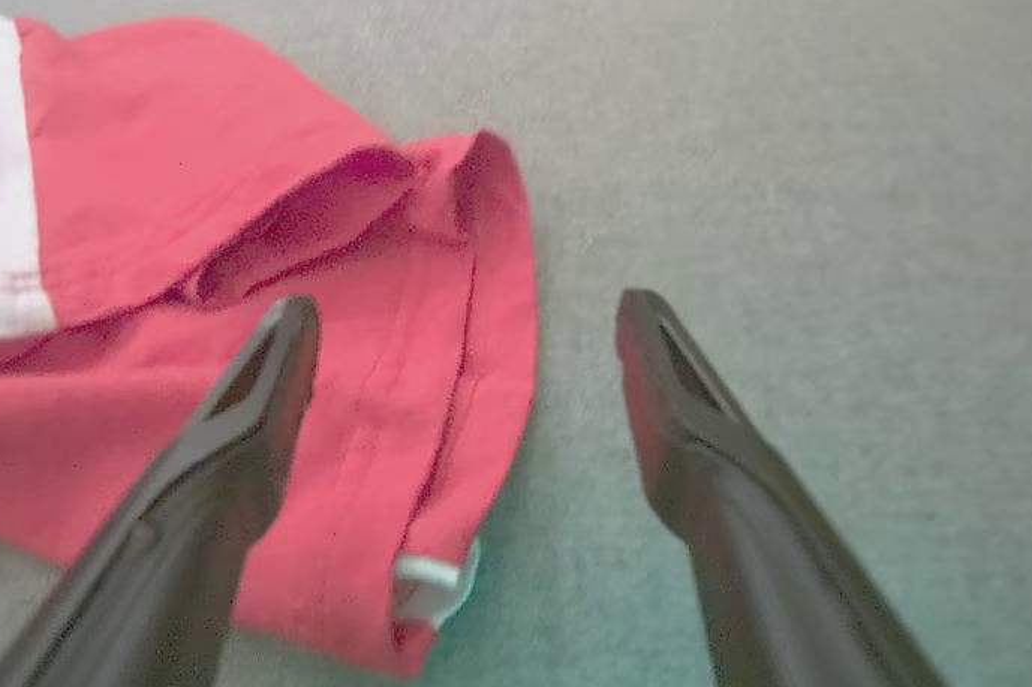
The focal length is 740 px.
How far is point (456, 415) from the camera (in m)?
0.153
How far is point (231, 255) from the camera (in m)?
0.181
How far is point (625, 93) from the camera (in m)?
0.236
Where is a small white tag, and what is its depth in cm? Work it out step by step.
Pixel: (433, 576)
Edges: (394, 585), (474, 585)
Size in pixels = 474 - 394 = 80 px
Actual size: about 1.4 cm
Distance = focal length * actual size / size in pixels = 740 * 1.4 / 80 = 12.9 cm
